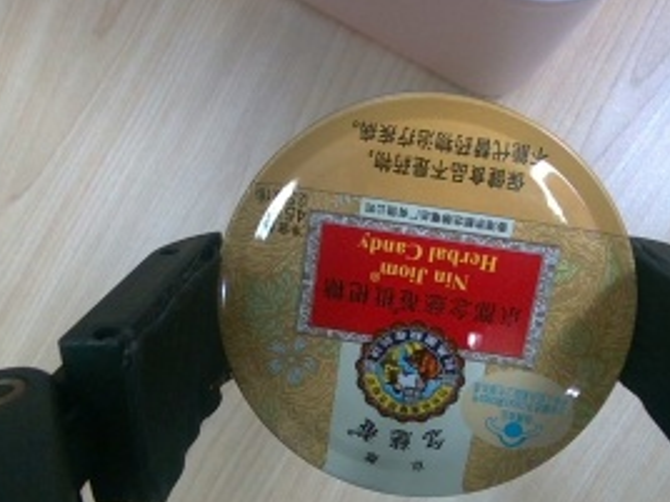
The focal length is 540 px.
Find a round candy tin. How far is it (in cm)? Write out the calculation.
Pixel: (431, 265)
Edges: (223, 295), (633, 295)
Size in pixels = 633 − 223 = 410 px
True size ≈ 6.7 cm
Distance from the camera = focal length × true size ÷ size in pixels = 540 × 6.7 ÷ 410 = 8.8 cm
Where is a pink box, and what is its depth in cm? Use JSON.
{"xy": [473, 11], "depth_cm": 15.8}
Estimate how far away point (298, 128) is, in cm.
25.0
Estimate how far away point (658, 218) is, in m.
0.24
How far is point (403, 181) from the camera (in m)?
0.09
